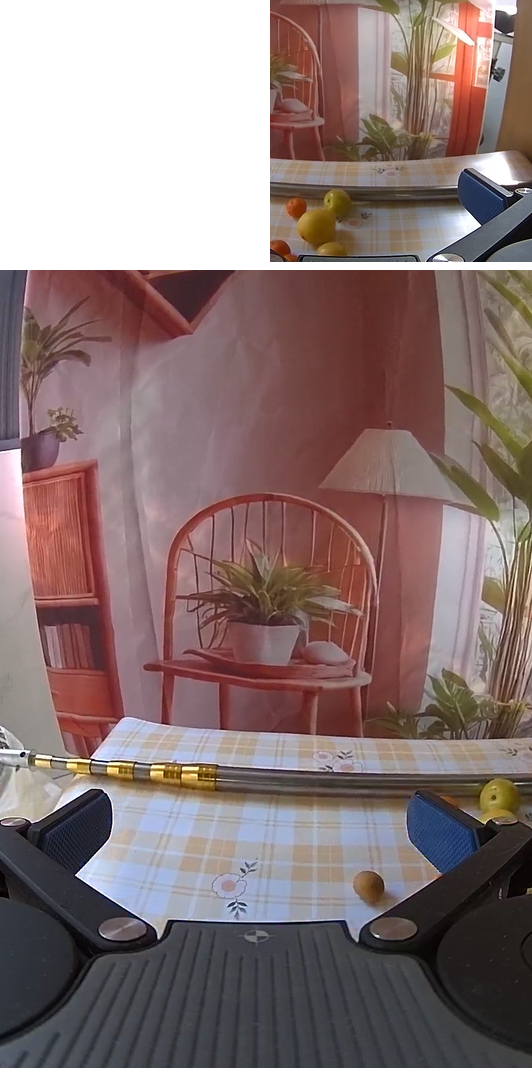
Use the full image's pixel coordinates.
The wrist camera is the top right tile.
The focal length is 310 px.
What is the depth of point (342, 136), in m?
0.984
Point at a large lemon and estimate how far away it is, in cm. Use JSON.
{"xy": [316, 225], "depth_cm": 42.7}
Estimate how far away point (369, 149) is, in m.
0.983
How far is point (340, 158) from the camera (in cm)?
100.5
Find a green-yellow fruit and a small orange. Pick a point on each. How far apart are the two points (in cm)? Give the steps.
Green-yellow fruit: pixel (337, 202), depth ~ 49.0 cm
Small orange: pixel (296, 206), depth ~ 49.4 cm
Offset across the image ~ 7.3 cm
Depth offset = 49.4 - 49.0 = 0.4 cm
Distance = sqrt(offset across the image**2 + depth offset**2) = sqrt(7.3**2 + 0.4**2) = 7.3 cm
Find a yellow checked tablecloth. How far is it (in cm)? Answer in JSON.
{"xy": [405, 227], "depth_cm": 47.6}
